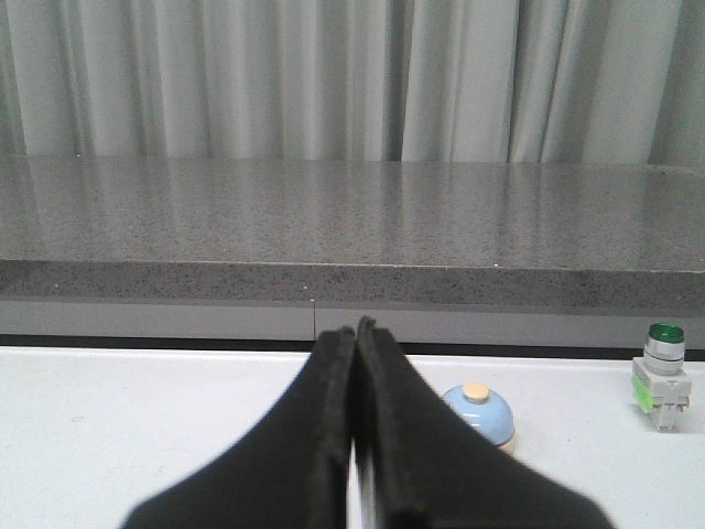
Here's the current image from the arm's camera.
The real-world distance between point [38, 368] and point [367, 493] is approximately 531 mm.
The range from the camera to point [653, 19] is 1026 mm.
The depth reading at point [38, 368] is 518 mm.
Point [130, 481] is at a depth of 377 mm.
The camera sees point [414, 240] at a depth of 596 mm.
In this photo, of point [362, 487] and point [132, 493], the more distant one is point [132, 493].
